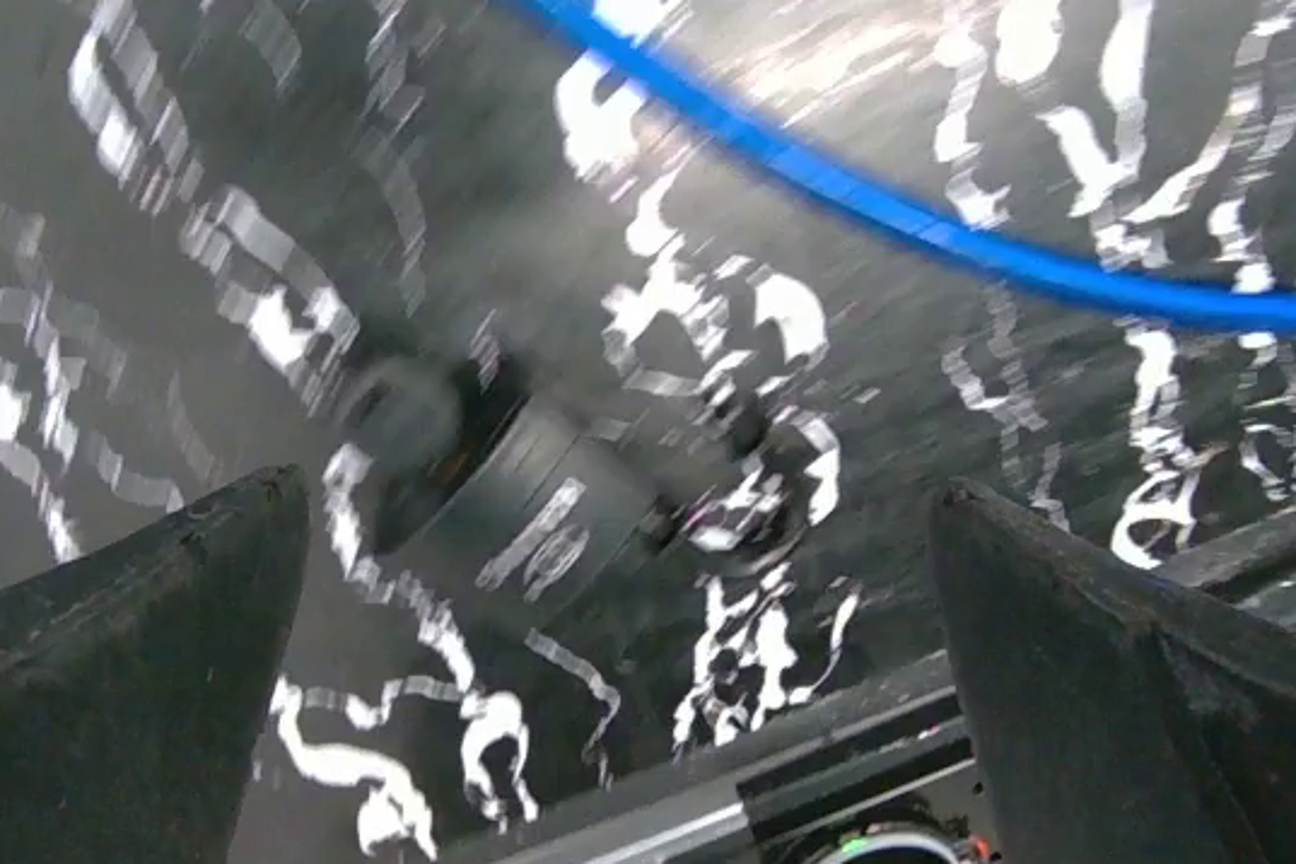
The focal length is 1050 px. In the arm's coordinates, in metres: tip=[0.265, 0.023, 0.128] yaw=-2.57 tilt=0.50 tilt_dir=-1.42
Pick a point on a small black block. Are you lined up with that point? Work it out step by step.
Small black block: pixel (527, 479)
Where the gripper would land: (518, 252)
Gap right in the picture: about -0.002 m
Gap up in the picture: about -0.051 m
Picture right, in the arm's axes = (cos(yaw), sin(yaw)) = (cos(-2.57), sin(-2.57)) = (-0.841, -0.541)
Picture up, in the arm's axes = (-sin(yaw), cos(yaw)) = (0.541, -0.841)
Move = gap right * picture right + gap up * picture up = -0.002 * (-0.841, -0.541) + (-0.051) * (0.541, -0.841) = (-0.026, 0.044) m
Goal = tip + move = (0.265, 0.023) + (-0.026, 0.044) = (0.239, 0.067) m
Length of the move = sqrt((-0.026)^2 + 0.044^2) = 0.051 m
Lined up (within 0.02 m)? 0.051 >= 0.02, so no
